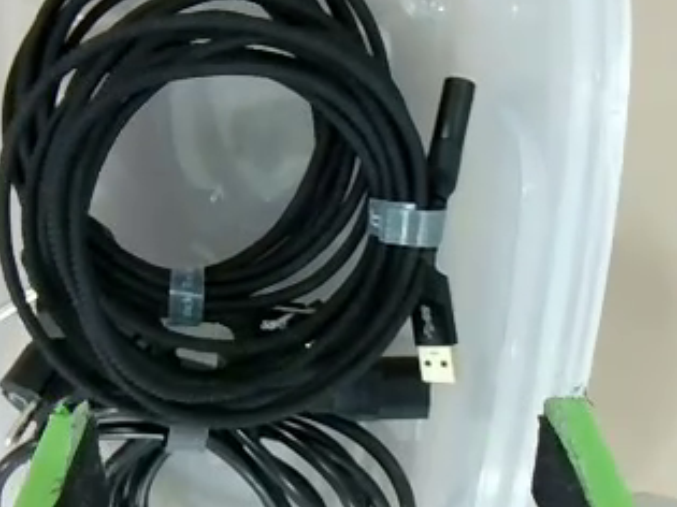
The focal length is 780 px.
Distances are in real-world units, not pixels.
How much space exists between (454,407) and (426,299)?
98 millimetres

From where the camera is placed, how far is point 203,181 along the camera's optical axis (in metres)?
0.274

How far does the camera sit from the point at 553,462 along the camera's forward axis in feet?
0.430

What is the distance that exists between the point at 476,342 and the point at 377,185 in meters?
0.113

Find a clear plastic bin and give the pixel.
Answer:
(581, 56)

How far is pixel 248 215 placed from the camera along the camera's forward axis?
0.910 feet

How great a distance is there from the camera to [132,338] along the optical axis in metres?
0.222

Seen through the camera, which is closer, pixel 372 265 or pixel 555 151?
pixel 555 151

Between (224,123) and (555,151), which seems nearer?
(555,151)

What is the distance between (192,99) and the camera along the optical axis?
0.264 metres

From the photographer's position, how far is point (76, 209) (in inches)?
8.13

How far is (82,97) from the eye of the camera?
0.198 metres

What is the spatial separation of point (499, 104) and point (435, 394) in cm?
11.9

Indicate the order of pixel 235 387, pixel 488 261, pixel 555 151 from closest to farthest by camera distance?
pixel 555 151
pixel 235 387
pixel 488 261

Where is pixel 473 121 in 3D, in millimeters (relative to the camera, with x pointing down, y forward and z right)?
(-46, 270, 48)

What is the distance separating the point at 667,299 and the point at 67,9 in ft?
0.798

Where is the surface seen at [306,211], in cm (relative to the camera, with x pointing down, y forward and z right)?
(-1.3, 23.7, -1.0)

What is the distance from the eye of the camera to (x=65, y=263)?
0.207 m
